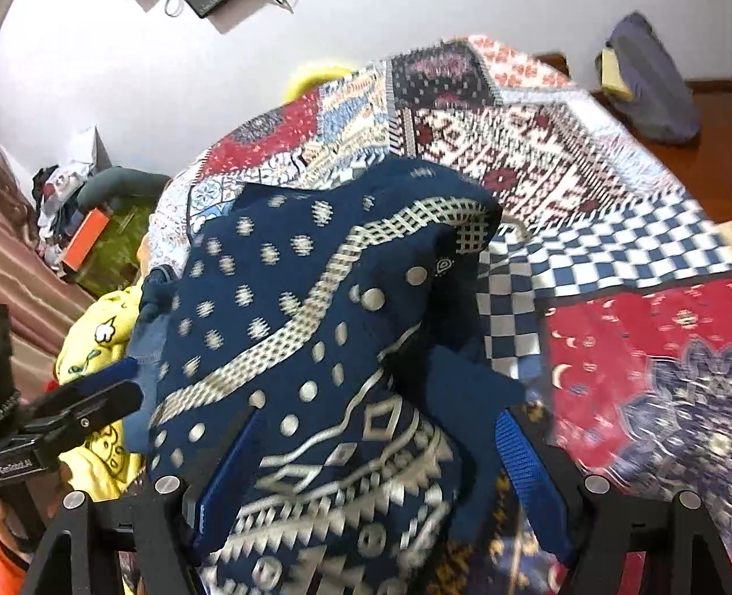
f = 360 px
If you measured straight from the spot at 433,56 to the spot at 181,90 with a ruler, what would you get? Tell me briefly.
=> Just about 46.3 in.
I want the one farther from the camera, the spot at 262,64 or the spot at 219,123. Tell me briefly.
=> The spot at 219,123 is more distant.
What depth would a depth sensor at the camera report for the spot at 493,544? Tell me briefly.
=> The depth is 5.2 in.
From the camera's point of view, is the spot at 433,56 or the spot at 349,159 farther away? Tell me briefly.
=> the spot at 433,56
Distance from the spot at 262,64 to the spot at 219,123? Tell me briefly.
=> Estimated: 13.0 in.
